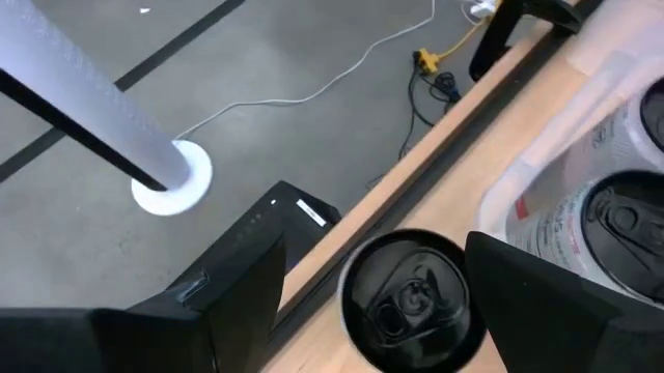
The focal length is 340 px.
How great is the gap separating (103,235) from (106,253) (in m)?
0.065

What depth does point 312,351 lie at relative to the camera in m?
0.257

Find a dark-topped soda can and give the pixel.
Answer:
[407, 302]

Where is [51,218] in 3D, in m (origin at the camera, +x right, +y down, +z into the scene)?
(-0.981, 0.098, 1.149)

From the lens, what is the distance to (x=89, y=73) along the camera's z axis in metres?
0.739

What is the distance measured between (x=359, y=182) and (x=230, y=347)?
1.119 meters

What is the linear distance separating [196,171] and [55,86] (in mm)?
547

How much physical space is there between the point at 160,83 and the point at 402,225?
4.550 feet

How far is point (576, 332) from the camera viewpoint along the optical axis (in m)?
0.060

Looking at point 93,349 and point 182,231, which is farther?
point 182,231

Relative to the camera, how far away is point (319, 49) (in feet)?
4.573

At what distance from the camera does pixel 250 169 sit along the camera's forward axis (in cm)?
120.6

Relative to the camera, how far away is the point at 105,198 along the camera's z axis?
1.171m

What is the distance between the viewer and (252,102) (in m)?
1.307

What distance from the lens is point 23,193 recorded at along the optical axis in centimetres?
118.3

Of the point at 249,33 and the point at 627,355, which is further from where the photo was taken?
the point at 249,33

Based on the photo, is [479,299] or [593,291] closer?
[593,291]

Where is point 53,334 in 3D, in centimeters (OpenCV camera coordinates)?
(-3.0, 1.5, 3.5)
